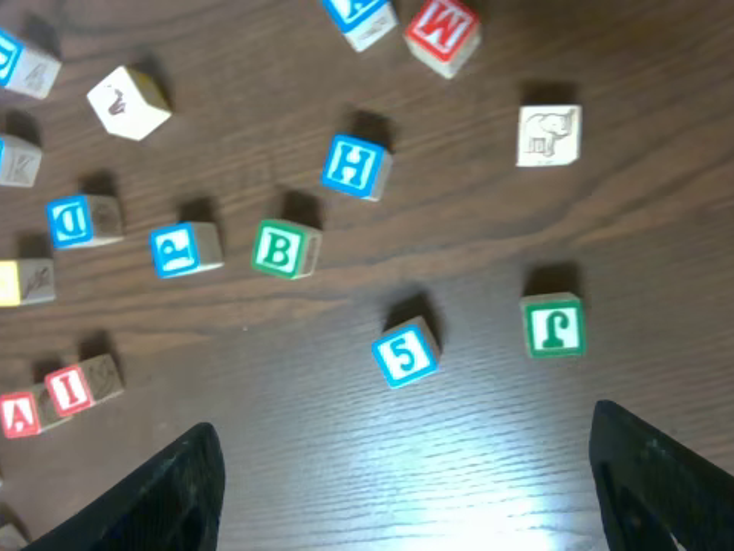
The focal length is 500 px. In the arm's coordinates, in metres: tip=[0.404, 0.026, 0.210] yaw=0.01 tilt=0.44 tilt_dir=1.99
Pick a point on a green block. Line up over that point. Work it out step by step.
Green block: at (551, 311)
Where the gripper would land: (458, 320)
Gap right in the image ≈ 0.052 m
Gap up in the image ≈ 0.009 m
Image right, in the arm's axes = (cos(yaw), sin(yaw)) = (cos(0.01), sin(0.01)) = (1.000, 0.010)
Image up, in the arm's axes = (-sin(yaw), cos(yaw)) = (-0.010, 1.000)
Move = gap right · image right + gap up · image up = 0.052 · (1.000, 0.010) + 0.009 · (-0.010, 1.000) = (0.052, 0.010) m
Target = tip + move = (0.404, 0.026) + (0.052, 0.010) = (0.456, 0.036) m
Distance to move = √(0.052² + 0.010²) = 0.053 m
Lined up before the move (within 0.02 m)? 0.053 ≥ 0.02, so no
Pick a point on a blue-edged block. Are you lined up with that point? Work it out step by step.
Blue-edged block: at (357, 170)
Where the gripper would land: (458, 320)
Gap right in the image ≈ -0.056 m
Gap up in the image ≈ 0.088 m
Image right, in the arm's axes = (cos(yaw), sin(yaw)) = (cos(0.01), sin(0.01)) = (1.000, 0.010)
Image up, in the arm's axes = (-sin(yaw), cos(yaw)) = (-0.010, 1.000)
Move = gap right · image right + gap up · image up = -0.056 · (1.000, 0.010) + 0.088 · (-0.010, 1.000) = (-0.057, 0.087) m
Target = tip + move = (0.404, 0.026) + (-0.057, 0.087) = (0.347, 0.113) m
Distance to move = √((-0.057)² + 0.087²) = 0.104 m
Lined up (within 0.02 m)? 0.104 ≥ 0.02, so no
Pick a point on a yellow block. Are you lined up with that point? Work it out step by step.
Yellow block: at (0, 270)
Where the gripper would land: (458, 320)
Gap right in the image ≈ -0.305 m
Gap up in the image ≈ 0.029 m
Image right, in the arm's axes = (cos(yaw), sin(yaw)) = (cos(0.01), sin(0.01)) = (1.000, 0.010)
Image up, in the arm's axes = (-sin(yaw), cos(yaw)) = (-0.010, 1.000)
Move = gap right · image right + gap up · image up = -0.305 · (1.000, 0.010) + 0.029 · (-0.010, 1.000) = (-0.305, 0.026) m
Target = tip + move = (0.404, 0.026) + (-0.305, 0.026) = (0.099, 0.052) m
Distance to move = √((-0.305)² + 0.026²) = 0.306 m
Lined up (within 0.02 m)? 0.306 ≥ 0.02, so no
